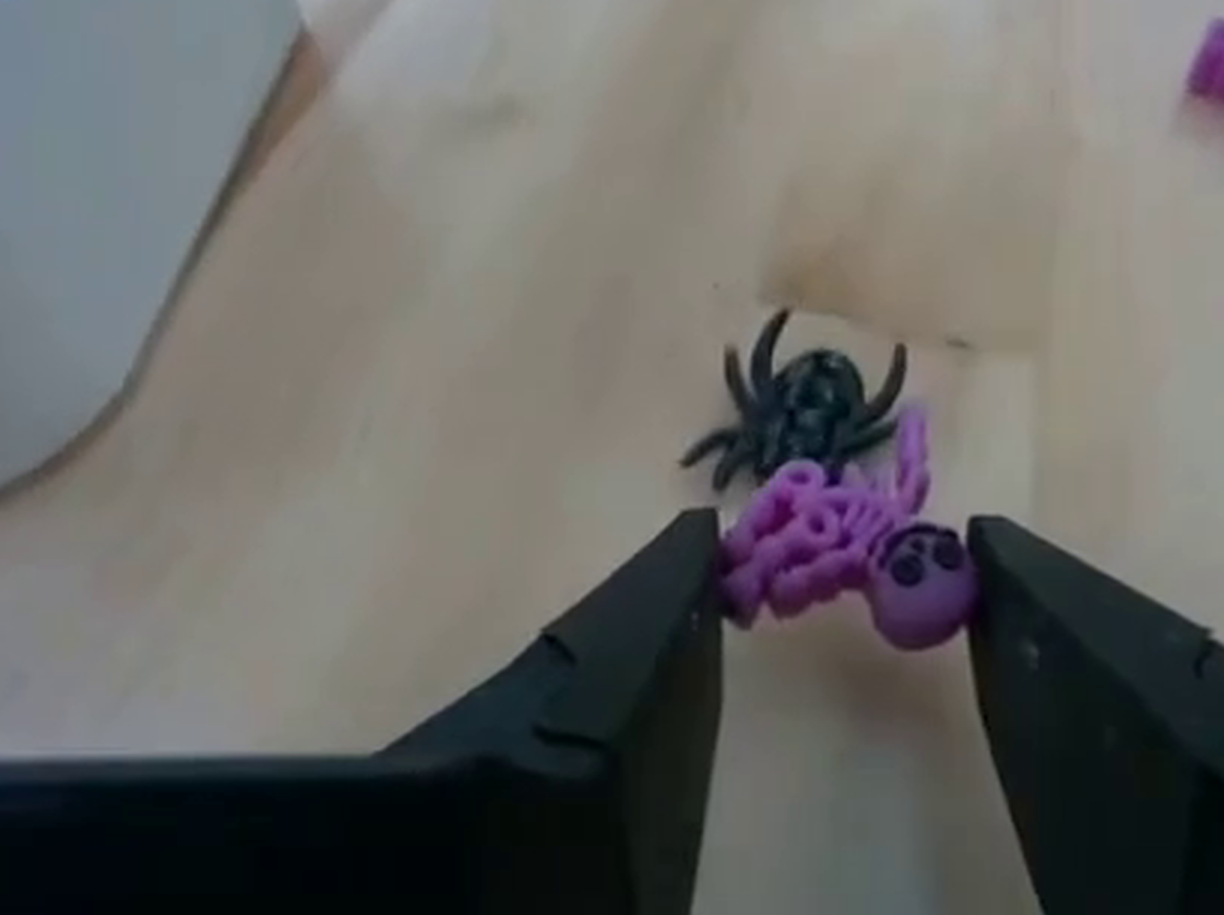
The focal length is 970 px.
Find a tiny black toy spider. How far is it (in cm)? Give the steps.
Location: (806, 420)
Edges: (731, 394), (886, 439)
Span in pixels = √((886 - 731)² + (439 - 394)²) = 161 px
Physical span ≈ 2.2 cm
Depth = focal length · physical span / span in pixels = 970 · 2.2 / 161 = 13.3 cm
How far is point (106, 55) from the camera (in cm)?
12.2
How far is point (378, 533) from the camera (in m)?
0.123
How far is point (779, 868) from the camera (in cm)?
10.2
